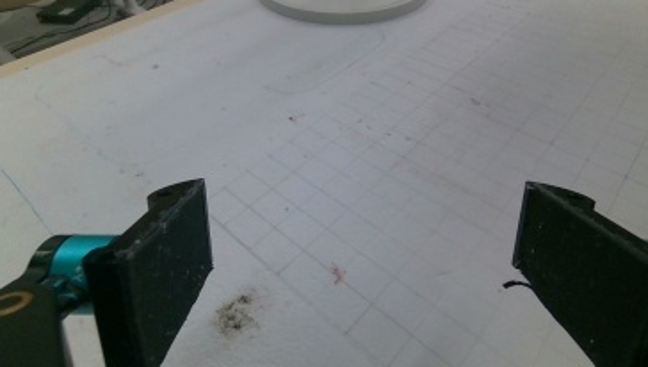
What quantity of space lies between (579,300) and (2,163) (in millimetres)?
336

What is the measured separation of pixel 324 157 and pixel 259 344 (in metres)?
0.129

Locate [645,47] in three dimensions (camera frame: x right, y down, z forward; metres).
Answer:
(0.302, -0.128, 0.360)

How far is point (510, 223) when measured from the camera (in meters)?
0.224

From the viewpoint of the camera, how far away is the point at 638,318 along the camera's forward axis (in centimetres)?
6.3

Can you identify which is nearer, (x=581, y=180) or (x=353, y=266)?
(x=353, y=266)

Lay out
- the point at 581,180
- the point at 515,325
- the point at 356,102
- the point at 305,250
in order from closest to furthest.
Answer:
1. the point at 515,325
2. the point at 305,250
3. the point at 581,180
4. the point at 356,102

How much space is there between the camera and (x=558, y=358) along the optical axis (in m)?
0.173

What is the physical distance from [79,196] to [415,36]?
320 mm

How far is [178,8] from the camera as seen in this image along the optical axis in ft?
1.430

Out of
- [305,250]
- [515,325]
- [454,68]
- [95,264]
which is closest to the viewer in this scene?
[95,264]

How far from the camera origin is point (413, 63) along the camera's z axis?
345 mm

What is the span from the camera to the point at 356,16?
15.56 inches

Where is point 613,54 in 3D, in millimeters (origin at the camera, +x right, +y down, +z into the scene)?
(267, -119, 352)

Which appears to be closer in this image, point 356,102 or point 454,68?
point 356,102

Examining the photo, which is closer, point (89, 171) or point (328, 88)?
point (89, 171)

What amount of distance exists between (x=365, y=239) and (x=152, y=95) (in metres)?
0.221

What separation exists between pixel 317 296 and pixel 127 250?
141mm

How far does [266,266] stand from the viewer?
0.207m

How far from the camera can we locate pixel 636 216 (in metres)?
0.226

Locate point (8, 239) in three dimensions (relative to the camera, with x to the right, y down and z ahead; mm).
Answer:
(-183, 33, 221)

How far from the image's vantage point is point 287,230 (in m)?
0.223

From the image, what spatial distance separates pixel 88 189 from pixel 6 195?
0.171 ft
